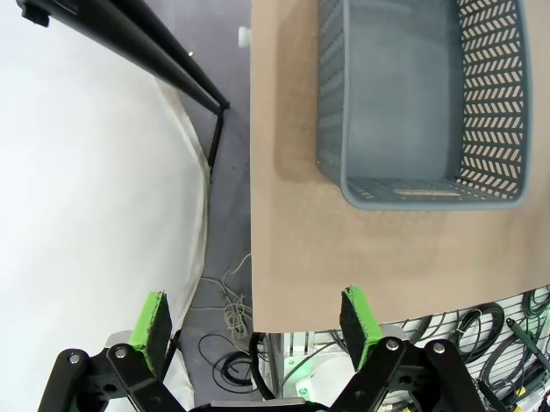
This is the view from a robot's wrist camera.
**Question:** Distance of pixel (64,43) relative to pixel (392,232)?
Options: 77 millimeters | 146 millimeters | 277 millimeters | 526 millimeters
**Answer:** 526 millimeters

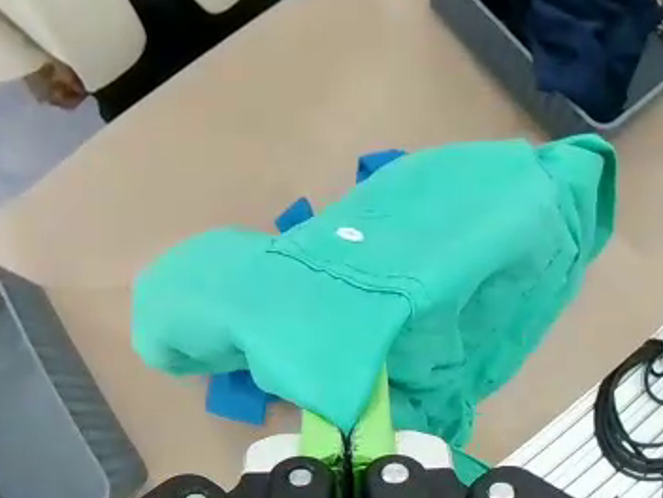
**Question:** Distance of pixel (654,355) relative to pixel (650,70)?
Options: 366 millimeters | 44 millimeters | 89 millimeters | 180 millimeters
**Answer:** 366 millimeters

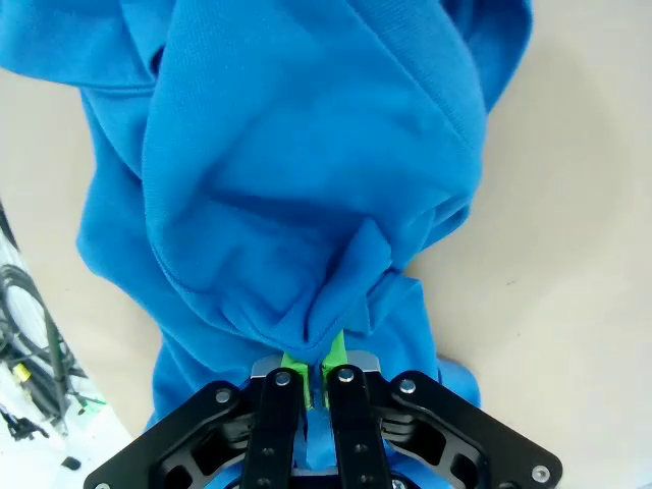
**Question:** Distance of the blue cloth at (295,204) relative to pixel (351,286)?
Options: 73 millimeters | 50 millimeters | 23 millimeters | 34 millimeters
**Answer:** 34 millimeters

